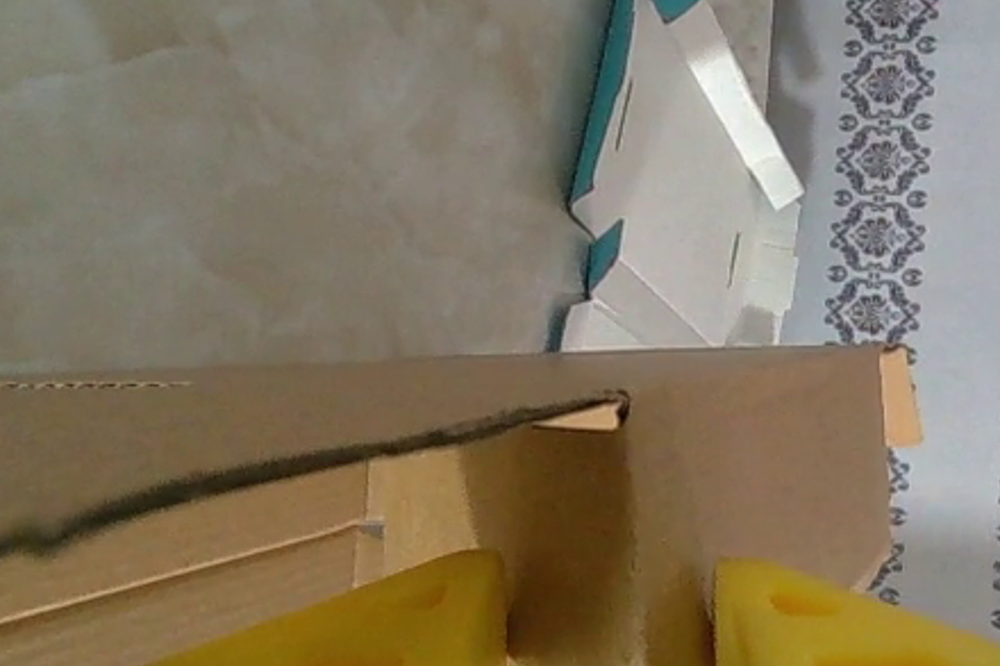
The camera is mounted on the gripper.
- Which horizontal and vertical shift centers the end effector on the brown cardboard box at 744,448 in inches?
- The gripper is lined up with the brown cardboard box at 744,448 once it moves 0.7 inches to the right and 0.0 inches up.
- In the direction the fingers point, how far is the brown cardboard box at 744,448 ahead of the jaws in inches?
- Moving straight along its axis, the tool tip reaches the level of the brown cardboard box at 744,448 after 1.0 inches.
